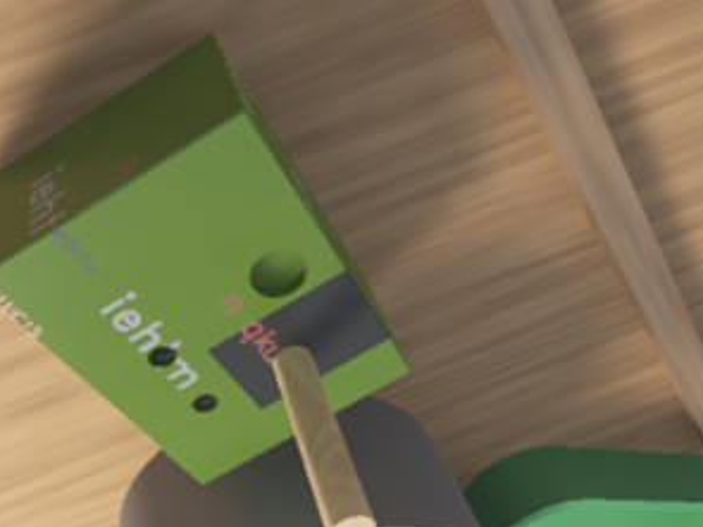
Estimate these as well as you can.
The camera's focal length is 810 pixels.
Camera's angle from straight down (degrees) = 40
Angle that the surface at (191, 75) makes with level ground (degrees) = 90
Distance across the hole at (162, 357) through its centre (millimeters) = 6
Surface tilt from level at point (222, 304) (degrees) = 0
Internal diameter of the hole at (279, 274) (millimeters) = 12
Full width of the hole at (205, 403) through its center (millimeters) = 6
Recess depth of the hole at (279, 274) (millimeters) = 4
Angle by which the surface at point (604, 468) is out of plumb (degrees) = 0
